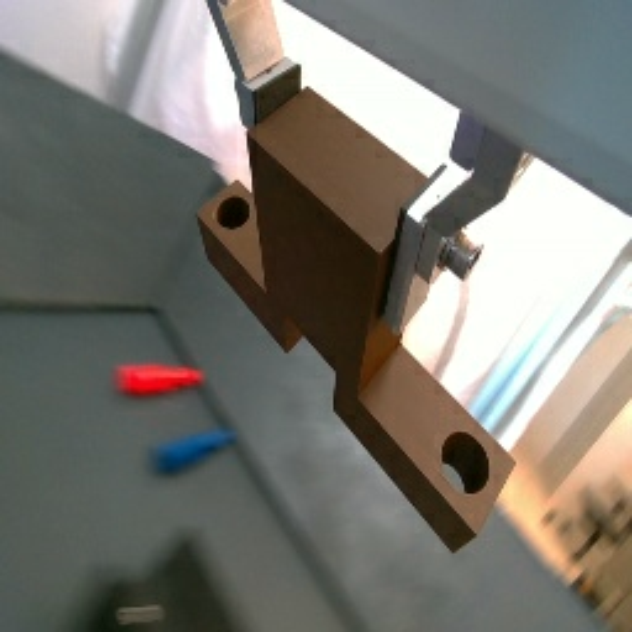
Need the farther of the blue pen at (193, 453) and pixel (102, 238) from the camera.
pixel (102, 238)
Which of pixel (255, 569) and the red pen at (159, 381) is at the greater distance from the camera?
the red pen at (159, 381)
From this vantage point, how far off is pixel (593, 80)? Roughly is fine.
64 mm
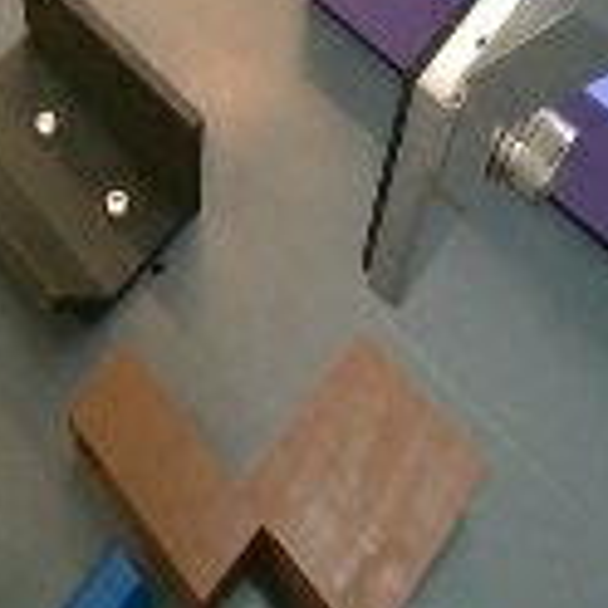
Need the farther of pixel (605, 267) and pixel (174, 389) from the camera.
pixel (605, 267)
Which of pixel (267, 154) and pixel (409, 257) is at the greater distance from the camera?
pixel (267, 154)
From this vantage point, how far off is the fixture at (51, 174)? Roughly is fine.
344 mm
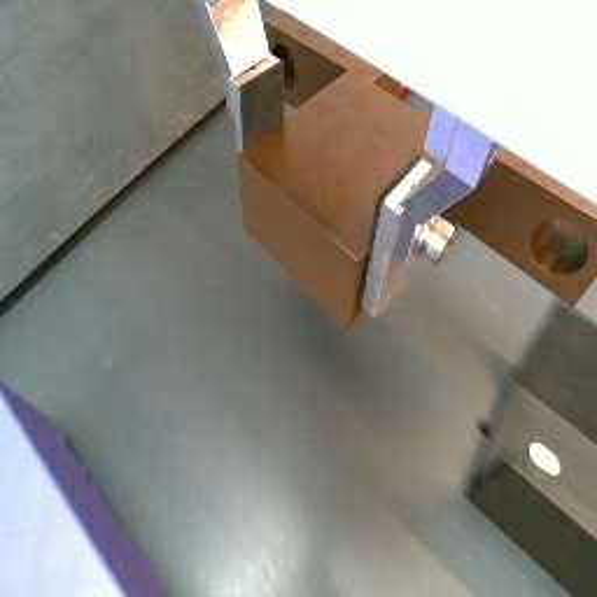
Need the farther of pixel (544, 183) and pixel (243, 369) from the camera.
pixel (243, 369)
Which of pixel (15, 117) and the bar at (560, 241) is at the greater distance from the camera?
pixel (15, 117)
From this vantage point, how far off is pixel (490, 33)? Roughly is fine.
60 mm
